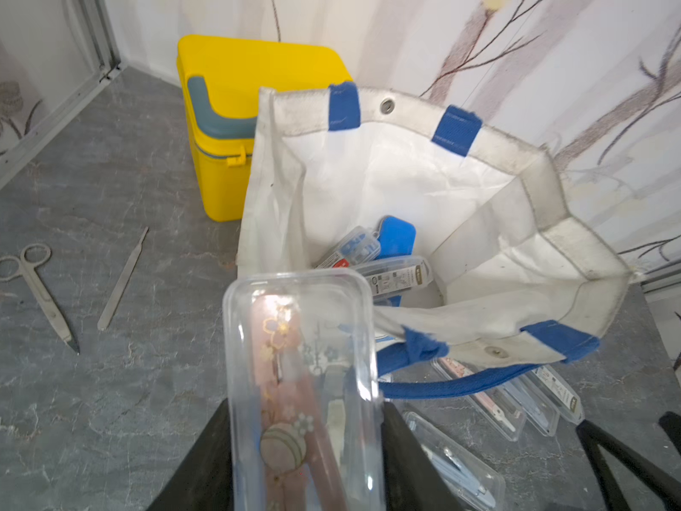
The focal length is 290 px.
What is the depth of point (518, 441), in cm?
37.4
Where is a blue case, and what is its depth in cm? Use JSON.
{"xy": [397, 233], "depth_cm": 37.2}
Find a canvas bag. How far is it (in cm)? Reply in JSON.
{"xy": [555, 195], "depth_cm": 24.8}
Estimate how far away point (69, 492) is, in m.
0.247
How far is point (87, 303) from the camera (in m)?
0.308
